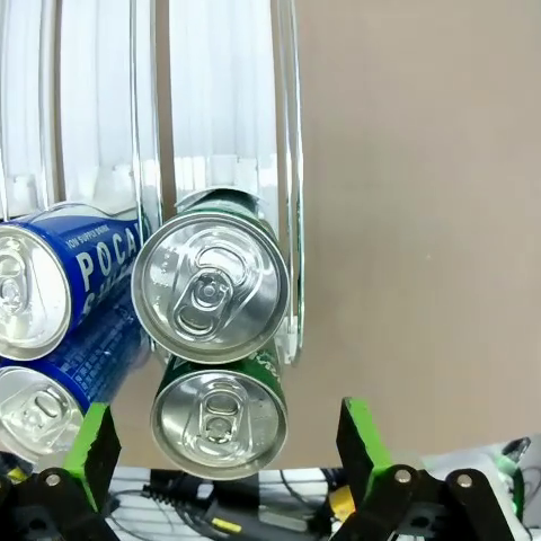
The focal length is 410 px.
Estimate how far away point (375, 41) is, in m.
0.227
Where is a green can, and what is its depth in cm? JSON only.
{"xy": [218, 417], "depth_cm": 14.0}
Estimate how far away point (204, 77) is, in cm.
23.1
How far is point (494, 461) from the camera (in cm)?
46.4
